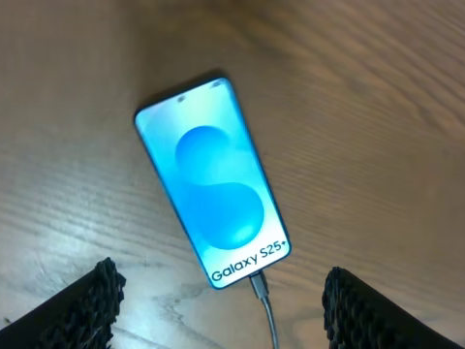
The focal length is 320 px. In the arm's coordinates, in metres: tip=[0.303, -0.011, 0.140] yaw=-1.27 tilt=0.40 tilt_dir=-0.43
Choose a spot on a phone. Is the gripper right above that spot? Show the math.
Phone: at (191, 122)
Going straight down, the gripper lands at: (168, 189)
Gap right in the image ≈ 0.017 m
Gap up in the image ≈ 0.049 m
Image right, in the arm's axes = (cos(yaw), sin(yaw)) = (cos(-1.27), sin(-1.27)) = (0.296, -0.955)
Image up, in the arm's axes = (-sin(yaw), cos(yaw)) = (0.955, 0.296)
Move = gap right * image right + gap up * image up = 0.017 * (0.296, -0.955) + 0.049 * (0.955, 0.296) = (0.052, -0.002) m
Goal = tip + move = (0.303, -0.011) + (0.052, -0.002) = (0.355, -0.013) m
Distance to move = sqrt(0.052^2 + (-0.002)^2) = 0.052 m
Lined up (within 0.02 m)? 0.052 >= 0.02, so no
